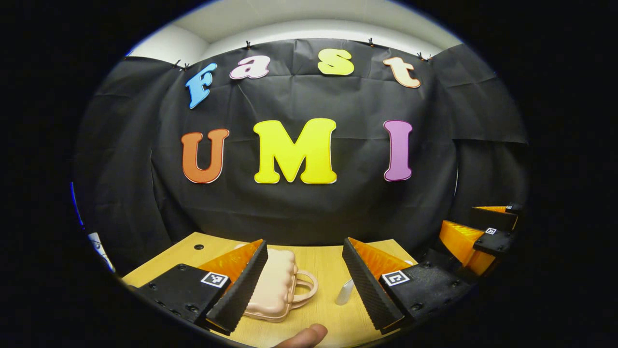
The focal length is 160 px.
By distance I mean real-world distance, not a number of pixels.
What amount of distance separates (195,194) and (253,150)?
1.261 feet

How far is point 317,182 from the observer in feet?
1.765

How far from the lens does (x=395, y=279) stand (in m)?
0.055

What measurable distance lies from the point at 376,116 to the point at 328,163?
291 millimetres

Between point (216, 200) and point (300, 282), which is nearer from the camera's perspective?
point (300, 282)

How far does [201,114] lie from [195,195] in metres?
0.455

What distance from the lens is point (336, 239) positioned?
1.907ft

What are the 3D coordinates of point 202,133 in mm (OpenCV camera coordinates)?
(-499, -225, 565)

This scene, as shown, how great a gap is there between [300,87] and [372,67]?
1.232ft

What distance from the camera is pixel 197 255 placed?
41.5cm

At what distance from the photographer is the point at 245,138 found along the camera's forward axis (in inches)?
21.65

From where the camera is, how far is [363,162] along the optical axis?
528 millimetres

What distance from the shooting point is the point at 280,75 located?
1.756ft

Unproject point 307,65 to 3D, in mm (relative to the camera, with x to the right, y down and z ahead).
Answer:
(-4, -570, 523)

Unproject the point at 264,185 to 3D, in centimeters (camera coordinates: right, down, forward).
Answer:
(-16.3, 4.3, 55.1)

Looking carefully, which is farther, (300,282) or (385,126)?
(385,126)

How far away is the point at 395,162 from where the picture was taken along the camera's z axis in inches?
20.48

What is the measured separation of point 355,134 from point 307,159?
8.08 inches

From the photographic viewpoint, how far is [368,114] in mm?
517

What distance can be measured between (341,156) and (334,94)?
290mm

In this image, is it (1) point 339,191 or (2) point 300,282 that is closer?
(2) point 300,282
